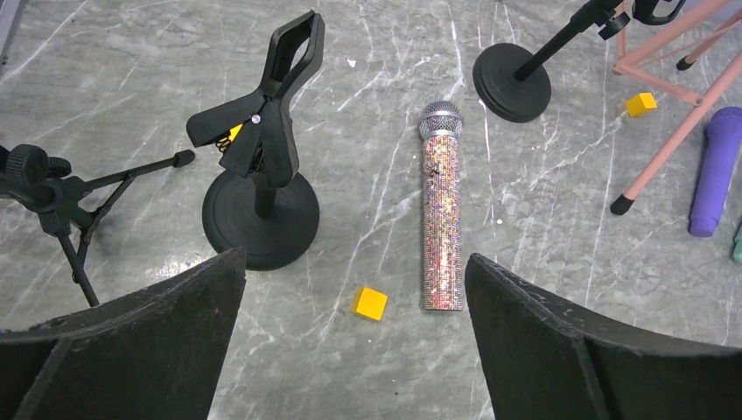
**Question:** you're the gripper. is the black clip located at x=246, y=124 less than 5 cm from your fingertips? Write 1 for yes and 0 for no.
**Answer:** 0

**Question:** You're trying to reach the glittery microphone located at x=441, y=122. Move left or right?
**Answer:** Right.

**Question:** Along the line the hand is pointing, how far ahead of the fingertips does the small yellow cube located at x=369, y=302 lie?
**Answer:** Close to 7.8 cm.

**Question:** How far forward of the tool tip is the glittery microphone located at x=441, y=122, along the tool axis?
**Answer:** Around 25.4 cm to go.

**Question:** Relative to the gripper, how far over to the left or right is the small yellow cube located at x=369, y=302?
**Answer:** Should be 0.5 cm right.

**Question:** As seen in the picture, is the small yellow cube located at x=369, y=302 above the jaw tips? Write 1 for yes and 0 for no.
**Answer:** 0.

